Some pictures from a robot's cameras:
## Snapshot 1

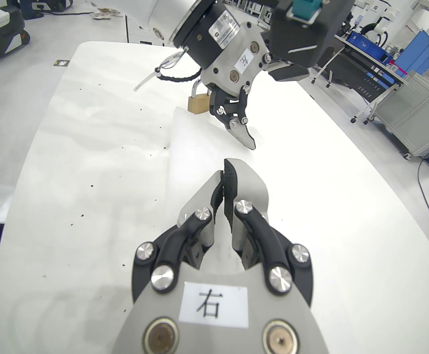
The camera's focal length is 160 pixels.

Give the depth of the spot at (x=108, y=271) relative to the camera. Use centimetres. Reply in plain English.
The spot at (x=108, y=271) is at a depth of 13.7 centimetres.

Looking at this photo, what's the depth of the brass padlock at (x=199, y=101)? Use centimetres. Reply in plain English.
The camera sees the brass padlock at (x=199, y=101) at a depth of 28.1 centimetres.

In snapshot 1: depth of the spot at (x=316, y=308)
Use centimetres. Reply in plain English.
The spot at (x=316, y=308) lies at roughly 15.5 centimetres from the camera.

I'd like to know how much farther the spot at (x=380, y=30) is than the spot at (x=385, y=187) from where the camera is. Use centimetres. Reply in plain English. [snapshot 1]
Along the optical axis, the spot at (x=380, y=30) is offset behind the spot at (x=385, y=187) by 236.8 centimetres.

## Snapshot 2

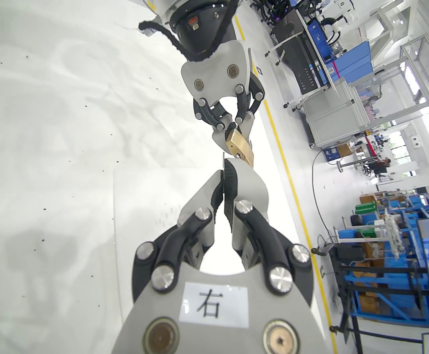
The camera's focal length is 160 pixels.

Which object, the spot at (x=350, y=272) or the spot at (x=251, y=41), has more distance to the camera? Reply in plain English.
In terms of distance to the camera, between the spot at (x=350, y=272) and the spot at (x=251, y=41) the larger belongs to the spot at (x=251, y=41).

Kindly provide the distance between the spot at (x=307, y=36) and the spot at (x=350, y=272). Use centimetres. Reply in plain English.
The actual distance between the spot at (x=307, y=36) and the spot at (x=350, y=272) is close to 388.6 centimetres.

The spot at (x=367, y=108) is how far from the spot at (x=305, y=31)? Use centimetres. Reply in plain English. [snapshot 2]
The segment joining the spot at (x=305, y=31) and the spot at (x=367, y=108) has a length of 173.7 centimetres.

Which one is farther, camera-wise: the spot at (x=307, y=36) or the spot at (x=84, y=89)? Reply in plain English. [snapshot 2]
Of the spot at (x=307, y=36) and the spot at (x=84, y=89), the one sitting further away is the spot at (x=307, y=36).

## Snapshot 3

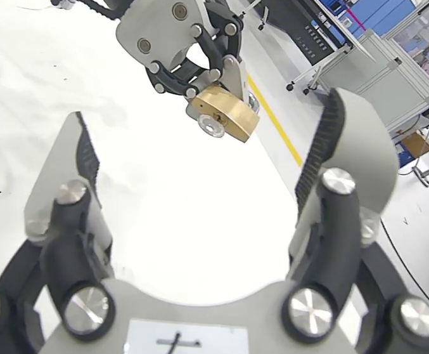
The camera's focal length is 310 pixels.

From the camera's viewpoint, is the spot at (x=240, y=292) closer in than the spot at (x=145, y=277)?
no

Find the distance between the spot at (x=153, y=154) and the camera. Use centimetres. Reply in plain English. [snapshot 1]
The range from the camera to the spot at (x=153, y=154) is 22.4 centimetres.

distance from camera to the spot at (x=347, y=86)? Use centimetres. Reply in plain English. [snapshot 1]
The distance from the camera to the spot at (x=347, y=86) comes out to 347.9 centimetres.

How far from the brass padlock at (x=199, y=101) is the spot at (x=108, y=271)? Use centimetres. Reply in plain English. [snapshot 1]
Taking depth into account, the spot at (x=108, y=271) and the brass padlock at (x=199, y=101) are 26.7 centimetres apart.

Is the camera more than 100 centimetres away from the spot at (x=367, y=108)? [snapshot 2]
yes

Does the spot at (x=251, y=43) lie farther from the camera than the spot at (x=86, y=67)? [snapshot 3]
yes

